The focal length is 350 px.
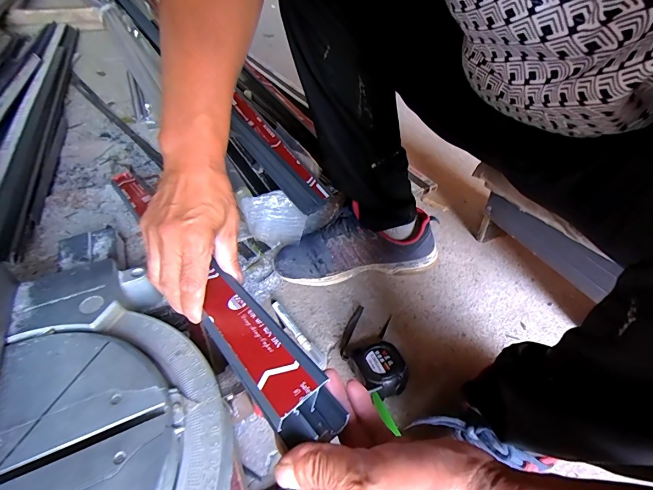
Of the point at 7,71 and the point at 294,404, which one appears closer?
the point at 294,404

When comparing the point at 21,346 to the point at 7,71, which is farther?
the point at 7,71

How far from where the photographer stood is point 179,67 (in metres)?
0.31

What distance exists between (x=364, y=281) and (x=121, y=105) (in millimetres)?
978

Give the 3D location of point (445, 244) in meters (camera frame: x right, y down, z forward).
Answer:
(0.234, -0.002, 0.679)

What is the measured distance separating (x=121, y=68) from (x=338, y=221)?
1.20 m

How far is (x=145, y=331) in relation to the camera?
1.371 ft

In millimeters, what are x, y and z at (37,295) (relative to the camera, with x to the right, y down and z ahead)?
(-352, 62, 423)

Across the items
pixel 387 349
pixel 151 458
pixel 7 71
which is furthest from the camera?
pixel 7 71

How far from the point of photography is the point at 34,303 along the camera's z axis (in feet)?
1.36

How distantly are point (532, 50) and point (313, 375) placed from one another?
0.806 feet

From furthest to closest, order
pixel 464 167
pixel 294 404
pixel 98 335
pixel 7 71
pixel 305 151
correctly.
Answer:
pixel 7 71 > pixel 464 167 > pixel 305 151 > pixel 98 335 > pixel 294 404

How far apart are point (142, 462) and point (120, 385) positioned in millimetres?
81

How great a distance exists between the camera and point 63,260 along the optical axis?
500 millimetres

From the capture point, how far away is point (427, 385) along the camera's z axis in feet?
1.53

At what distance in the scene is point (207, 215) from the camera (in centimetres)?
32.9

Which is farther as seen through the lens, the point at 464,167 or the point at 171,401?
the point at 464,167

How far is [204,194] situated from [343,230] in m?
0.28

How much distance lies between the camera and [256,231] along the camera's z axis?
0.60 metres

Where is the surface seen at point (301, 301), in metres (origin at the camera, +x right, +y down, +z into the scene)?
(-0.040, 0.093, 0.567)

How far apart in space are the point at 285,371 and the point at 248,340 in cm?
5.2

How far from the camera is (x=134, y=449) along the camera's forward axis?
0.31 metres

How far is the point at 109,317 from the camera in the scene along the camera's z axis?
41.2cm
